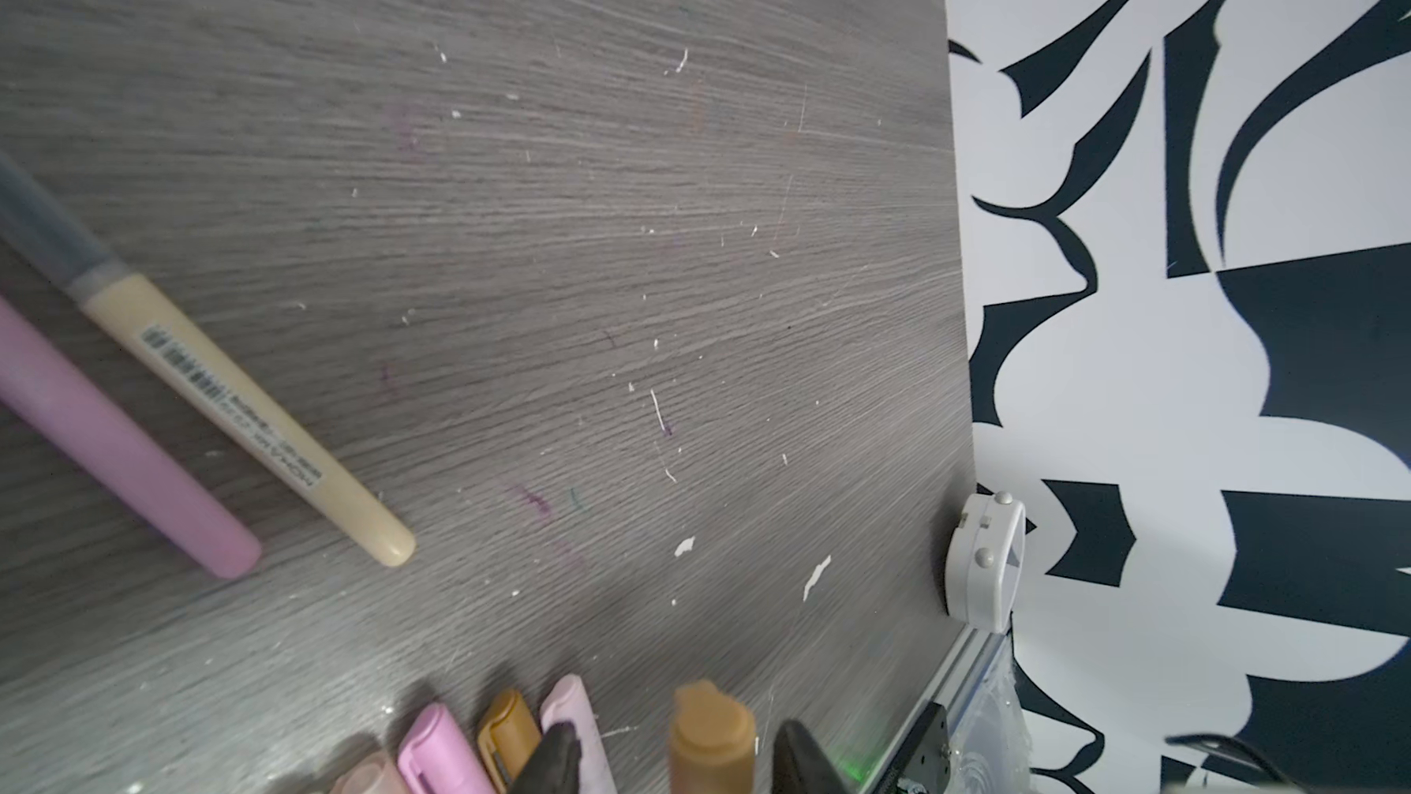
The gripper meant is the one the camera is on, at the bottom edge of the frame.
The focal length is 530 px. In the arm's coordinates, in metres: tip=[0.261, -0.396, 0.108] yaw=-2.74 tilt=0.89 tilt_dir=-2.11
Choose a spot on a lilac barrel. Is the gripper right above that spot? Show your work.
Lilac barrel: pixel (76, 393)
Spot straight below the gripper: (449, 636)
Offset right in the picture ≈ -0.075 m
Offset up in the picture ≈ 0.061 m
Picture right, in the arm's axes = (cos(yaw), sin(yaw)) = (cos(-2.74), sin(-2.74)) = (-0.920, -0.391)
Picture up, in the arm's axes = (-sin(yaw), cos(yaw)) = (0.391, -0.920)
Move = offset right × picture right + offset up × picture up = -0.075 × (-0.920, -0.391) + 0.061 × (0.391, -0.920) = (0.093, -0.027) m
New position = tip + move = (0.261, -0.396) + (0.093, -0.027) = (0.354, -0.423) m
Length of the move = √(0.093² + (-0.027)²) = 0.097 m
Lined up (within 0.02 m)? 0.097 ≥ 0.02, so no
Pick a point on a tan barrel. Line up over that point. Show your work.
Tan barrel: pixel (248, 419)
Spot straight below the gripper: (449, 636)
Offset right in the picture ≈ -0.049 m
Offset up in the picture ≈ 0.058 m
Picture right, in the arm's axes = (cos(yaw), sin(yaw)) = (cos(-2.74), sin(-2.74)) = (-0.920, -0.391)
Picture up, in the arm's axes = (-sin(yaw), cos(yaw)) = (0.391, -0.920)
Move = offset right × picture right + offset up × picture up = -0.049 × (-0.920, -0.391) + 0.058 × (0.391, -0.920) = (0.068, -0.034) m
New position = tip + move = (0.261, -0.396) + (0.068, -0.034) = (0.329, -0.430) m
Length of the move = √(0.068² + (-0.034)²) = 0.076 m
Lined up already (within 0.02 m)? 0.076 ≥ 0.02, so no
